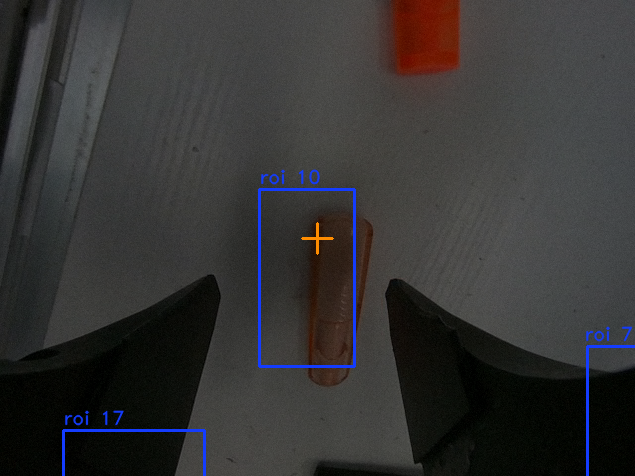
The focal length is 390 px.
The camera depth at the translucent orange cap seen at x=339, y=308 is 0.179 m.
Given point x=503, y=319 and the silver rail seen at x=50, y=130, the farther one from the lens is point x=503, y=319.
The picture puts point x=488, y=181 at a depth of 0.179 m.
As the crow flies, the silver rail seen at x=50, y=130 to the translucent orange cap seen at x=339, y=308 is 0.146 m.
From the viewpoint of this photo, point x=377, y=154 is 0.172 m away.
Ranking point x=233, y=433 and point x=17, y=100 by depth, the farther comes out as point x=233, y=433.
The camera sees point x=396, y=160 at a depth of 0.174 m.
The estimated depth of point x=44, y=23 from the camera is 0.152 m.
